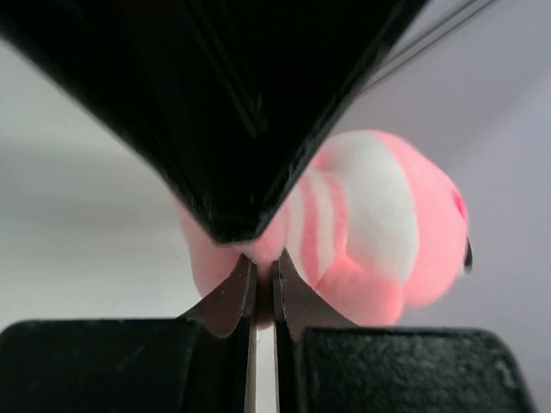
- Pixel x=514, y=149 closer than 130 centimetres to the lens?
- yes
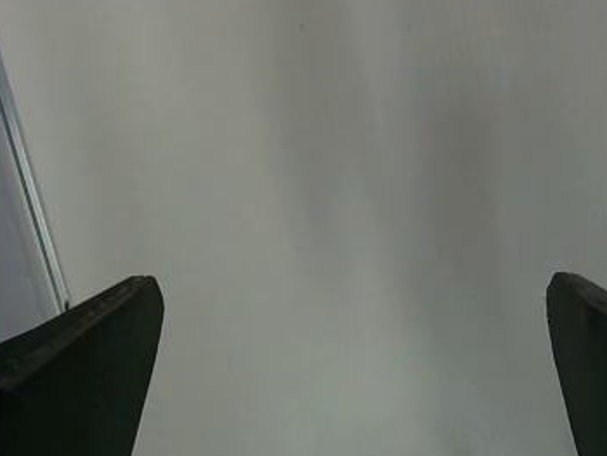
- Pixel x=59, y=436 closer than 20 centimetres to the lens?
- yes
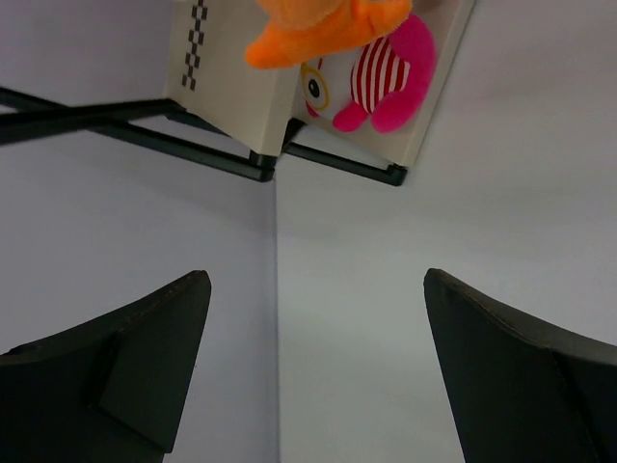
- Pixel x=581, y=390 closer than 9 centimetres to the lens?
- yes
